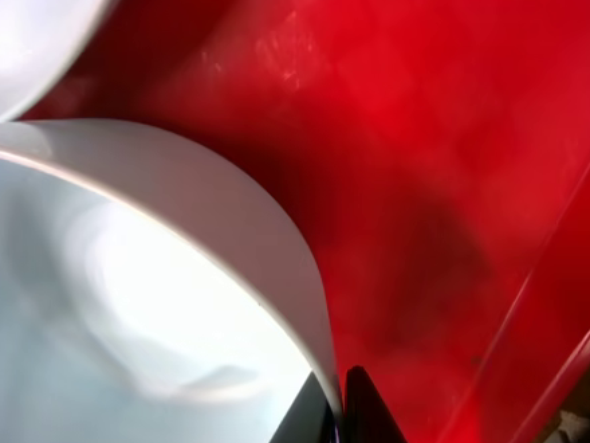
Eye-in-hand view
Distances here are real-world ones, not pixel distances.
Between point (256,12) and point (502,114), the distance is five centimetres.
The distance from the camera to point (502,114) is eight centimetres.
The distance from the camera to point (256,12) is nine centimetres.
For point (54,359) versus point (376,175), closer to the camera is point (376,175).
